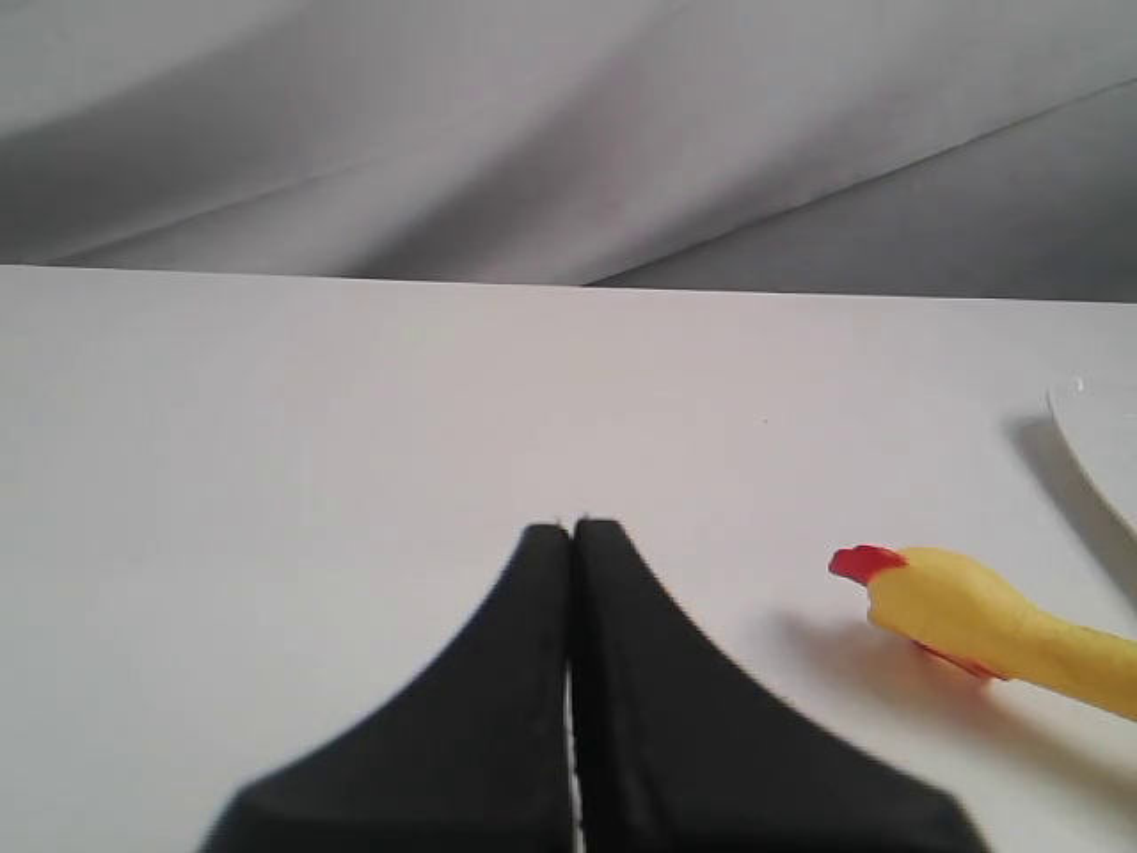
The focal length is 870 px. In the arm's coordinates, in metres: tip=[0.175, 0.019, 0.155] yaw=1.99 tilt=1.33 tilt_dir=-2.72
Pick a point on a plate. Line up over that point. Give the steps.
Plate: pixel (1097, 445)
Going straight down, the gripper lands: below the picture
Offset right in the picture ≈ 0.275 m
Offset up in the picture ≈ 0.277 m
Picture right, in the arm's axes = (cos(yaw), sin(yaw)) = (cos(1.99), sin(1.99)) = (-0.407, 0.913)
Picture up, in the arm's axes = (-sin(yaw), cos(yaw)) = (-0.913, -0.407)
Move = offset right · picture right + offset up · picture up = 0.275 · (-0.407, 0.913) + 0.277 · (-0.913, -0.407) = (-0.365, 0.138) m
New position = tip + move = (0.175, 0.019) + (-0.365, 0.138) = (-0.190, 0.157) m
Distance to move = √((-0.365)² + 0.138²) = 0.390 m
Already lined up (within 0.02 m)? 0.390 ≥ 0.02, so no
